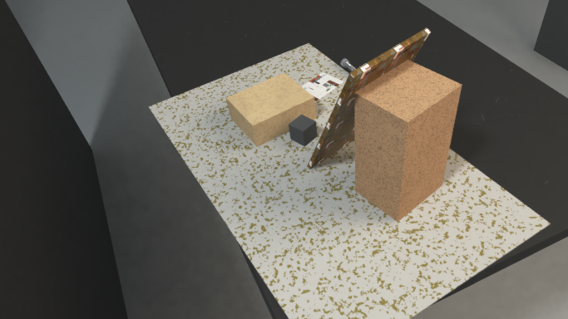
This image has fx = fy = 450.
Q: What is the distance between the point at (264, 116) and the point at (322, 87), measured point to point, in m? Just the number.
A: 0.169
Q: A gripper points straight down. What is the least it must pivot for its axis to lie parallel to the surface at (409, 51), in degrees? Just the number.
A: 25
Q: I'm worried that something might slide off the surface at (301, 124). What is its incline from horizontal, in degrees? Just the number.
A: 0
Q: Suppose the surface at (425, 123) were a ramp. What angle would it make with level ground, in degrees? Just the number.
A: 90
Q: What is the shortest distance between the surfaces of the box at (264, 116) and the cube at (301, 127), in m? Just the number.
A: 0.009
